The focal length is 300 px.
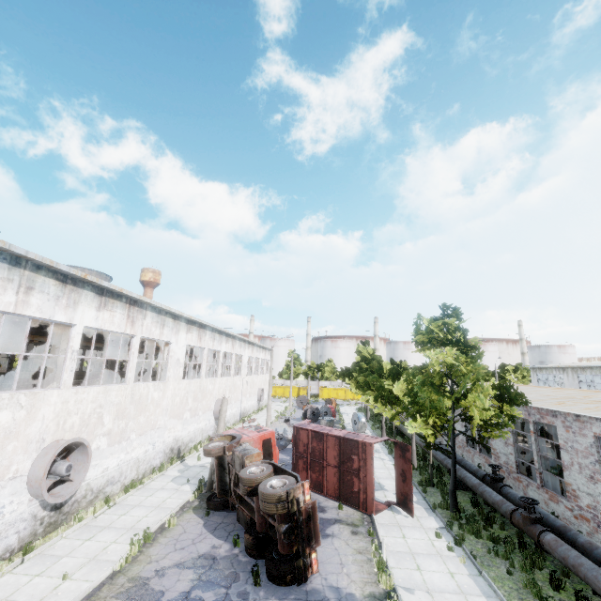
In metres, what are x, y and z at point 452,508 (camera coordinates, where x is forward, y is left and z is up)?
(13.89, -7.01, -9.61)

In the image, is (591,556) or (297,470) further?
(297,470)

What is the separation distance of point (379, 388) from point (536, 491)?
976 cm

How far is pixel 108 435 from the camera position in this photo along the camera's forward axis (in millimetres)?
14594

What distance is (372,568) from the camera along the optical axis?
33.3 ft

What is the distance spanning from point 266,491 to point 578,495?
13.4 m

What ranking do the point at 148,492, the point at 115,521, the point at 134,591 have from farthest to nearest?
the point at 148,492, the point at 115,521, the point at 134,591

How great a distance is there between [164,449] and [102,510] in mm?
6425

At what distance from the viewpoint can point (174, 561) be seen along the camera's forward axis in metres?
10.2

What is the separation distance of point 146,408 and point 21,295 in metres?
9.77

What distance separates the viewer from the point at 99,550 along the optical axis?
10625 mm

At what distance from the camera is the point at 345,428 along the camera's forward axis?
34312 millimetres

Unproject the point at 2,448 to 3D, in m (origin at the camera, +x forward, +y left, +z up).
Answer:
(9.82, 9.74, -4.83)

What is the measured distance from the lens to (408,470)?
14117 millimetres

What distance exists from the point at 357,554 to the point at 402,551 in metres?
1.74

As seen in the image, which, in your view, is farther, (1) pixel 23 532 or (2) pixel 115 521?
(2) pixel 115 521

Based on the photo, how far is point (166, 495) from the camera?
1532 centimetres

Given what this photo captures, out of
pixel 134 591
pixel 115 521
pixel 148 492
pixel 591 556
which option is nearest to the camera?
pixel 134 591

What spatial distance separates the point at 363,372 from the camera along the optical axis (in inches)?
1270

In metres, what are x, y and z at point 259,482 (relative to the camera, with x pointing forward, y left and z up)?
(10.74, 1.46, -6.50)

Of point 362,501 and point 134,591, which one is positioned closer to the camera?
point 134,591

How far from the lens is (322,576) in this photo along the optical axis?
9688mm

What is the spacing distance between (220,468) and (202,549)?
12.4 ft
